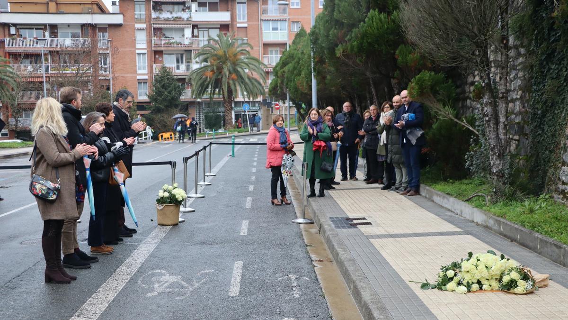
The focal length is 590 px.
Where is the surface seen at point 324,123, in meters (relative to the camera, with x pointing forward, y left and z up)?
(12.13, -0.85, 0.74)

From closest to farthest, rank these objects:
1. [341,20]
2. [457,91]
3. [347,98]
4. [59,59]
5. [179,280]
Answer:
[179,280] → [457,91] → [341,20] → [347,98] → [59,59]

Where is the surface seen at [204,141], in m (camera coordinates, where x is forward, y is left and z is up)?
(46.19, 6.24, 1.49)

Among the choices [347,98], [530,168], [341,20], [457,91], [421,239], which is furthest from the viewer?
[347,98]

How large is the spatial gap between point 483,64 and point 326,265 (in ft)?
15.1

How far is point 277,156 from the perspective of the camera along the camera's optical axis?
39.1 feet

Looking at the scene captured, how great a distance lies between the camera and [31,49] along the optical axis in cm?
6391

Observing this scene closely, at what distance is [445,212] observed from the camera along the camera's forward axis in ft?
32.7

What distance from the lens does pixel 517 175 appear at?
9531 millimetres

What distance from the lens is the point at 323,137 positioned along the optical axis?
11.9 meters

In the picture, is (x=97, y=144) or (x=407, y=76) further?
(x=407, y=76)

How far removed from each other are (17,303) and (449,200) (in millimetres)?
7162

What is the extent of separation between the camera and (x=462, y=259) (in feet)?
19.1

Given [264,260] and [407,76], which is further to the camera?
[407,76]

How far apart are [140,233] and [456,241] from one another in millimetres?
4630

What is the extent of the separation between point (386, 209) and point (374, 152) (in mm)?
4087

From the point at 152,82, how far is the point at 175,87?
3.68 meters

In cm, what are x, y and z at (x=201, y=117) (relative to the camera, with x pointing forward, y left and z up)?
(6938, 970, 498)

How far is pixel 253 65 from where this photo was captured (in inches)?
2168

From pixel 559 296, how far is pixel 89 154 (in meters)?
5.01

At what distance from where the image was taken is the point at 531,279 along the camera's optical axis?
5.36 m

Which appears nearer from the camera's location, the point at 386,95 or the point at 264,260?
the point at 264,260

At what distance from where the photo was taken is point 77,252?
706 centimetres
